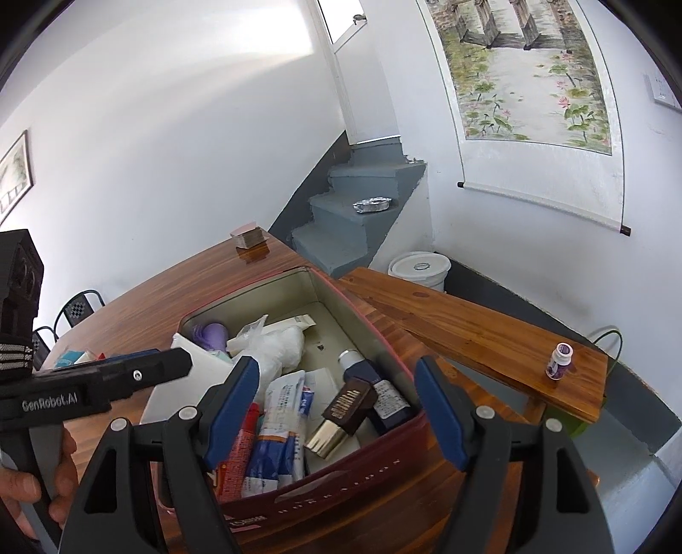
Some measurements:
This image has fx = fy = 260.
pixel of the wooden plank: 477,332
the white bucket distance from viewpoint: 1.2 metres
